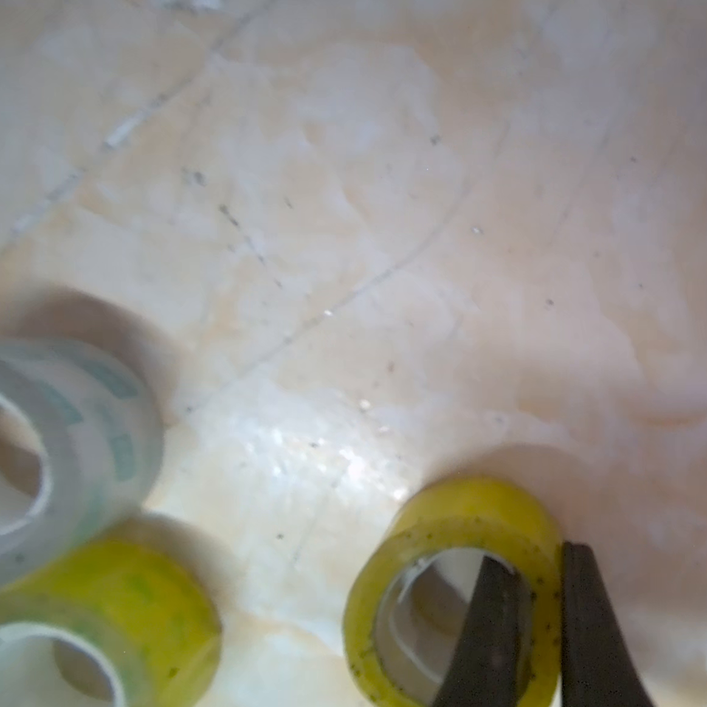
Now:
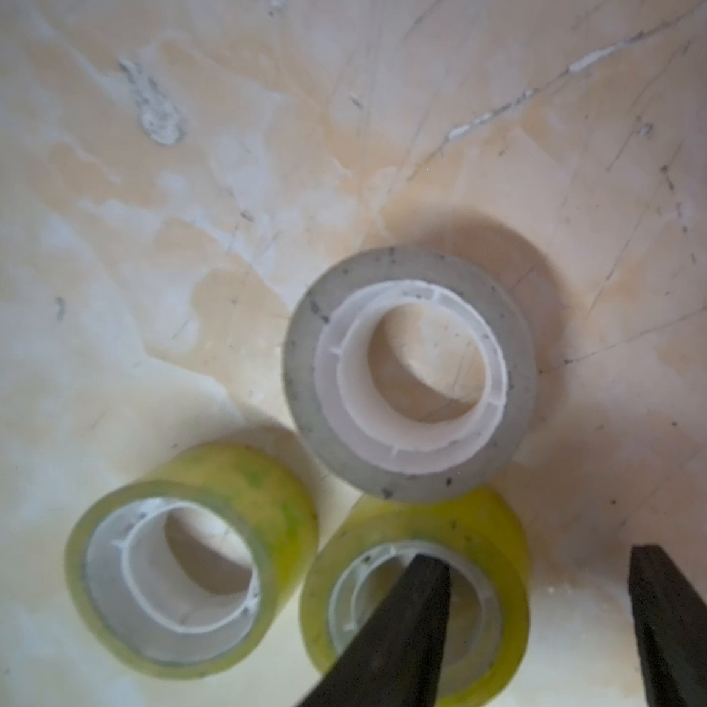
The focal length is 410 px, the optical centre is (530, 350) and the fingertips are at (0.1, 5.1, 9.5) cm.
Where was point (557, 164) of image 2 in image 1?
[122, 229]
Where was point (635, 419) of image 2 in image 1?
[274, 449]
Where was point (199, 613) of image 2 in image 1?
out of view
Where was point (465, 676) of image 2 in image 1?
out of view
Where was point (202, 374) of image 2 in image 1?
out of view
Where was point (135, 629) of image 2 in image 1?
out of view
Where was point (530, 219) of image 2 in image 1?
[113, 284]
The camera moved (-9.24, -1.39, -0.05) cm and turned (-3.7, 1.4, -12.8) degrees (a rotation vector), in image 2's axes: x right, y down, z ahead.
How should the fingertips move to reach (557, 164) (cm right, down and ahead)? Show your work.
In image 1: (122, 229)
Lens distortion: small
Without the rotation = (122, 229) rotated by (3.7, -1.4, 12.8) degrees = (132, 102)
Shift in x = 132 - 557 = -425 px
Pixels from centre = 132 - 530 = -398 px
Depth = (focal length * move right - pixels from centre * move ahead) / shift = (410 * (-9.24) - (-398) * (-0.05)) / (-425) = (-3788.4 - 19.9) / (-425) = -3808.3 / (-425) = 9.0 cm
Right of the camera ~ 0.6 cm
Down from the camera ~ -3.8 cm
Offset = (right, down, depth) - fingertips = (0.6, -3.8, 9.0) - (0.1, 5.1, 9.5) = (0.5, -8.9, -0.5) cm
If I closed now, would that point be between the fingertips? no
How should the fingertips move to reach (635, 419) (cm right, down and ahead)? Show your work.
In image 1: (274, 449)
Lens distortion: small
Without the rotation = (274, 449) rotated by (3.7, -1.4, 12.8) degrees = (249, 363)
Shift in x = 249 - 635 = -386 px
Pixels from centre = 249 - 530 = -281 px
Depth = (focal length * move right - pixels from centre * move ahead) / shift = (410 * (-9.24) - (-281) * (-0.05)) / (-386) = (-3788.4 - 14.05) / (-386) = -3802.45 / (-386) = 9.9 cm
Right of the camera ~ 2.5 cm
Down from the camera ~ 1.5 cm
Offset = (right, down, depth) - fingertips = (2.5, 1.5, 9.9) - (0.1, 5.1, 9.5) = (2.4, -3.6, 0.4) cm
If I closed now, would that point be between the fingertips? no
